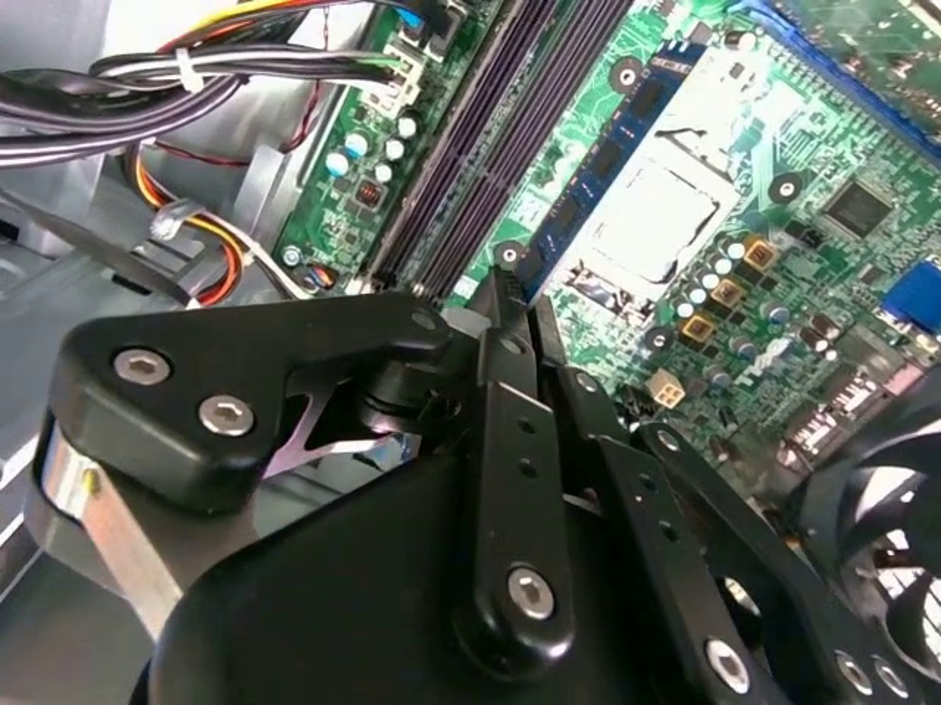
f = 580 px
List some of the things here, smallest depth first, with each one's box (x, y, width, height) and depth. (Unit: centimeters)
1. black cable bundle: [0, 0, 447, 167], 14.9 cm
2. black computer fan: [791, 370, 150, 307], 19.6 cm
3. green motherboard: [279, 0, 662, 494], 24.6 cm

